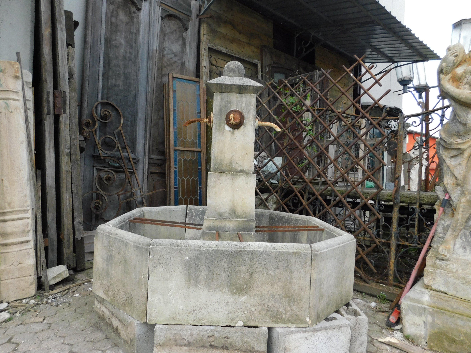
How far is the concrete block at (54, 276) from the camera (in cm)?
349.2
